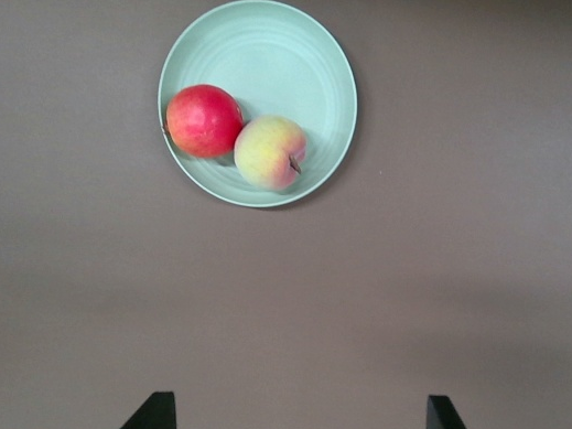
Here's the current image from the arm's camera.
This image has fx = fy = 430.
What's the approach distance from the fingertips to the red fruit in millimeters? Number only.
297

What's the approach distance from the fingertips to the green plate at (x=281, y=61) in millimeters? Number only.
358

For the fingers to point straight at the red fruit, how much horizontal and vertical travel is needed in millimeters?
left 121 and up 159

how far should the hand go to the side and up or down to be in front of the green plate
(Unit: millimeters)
left 46 and up 237

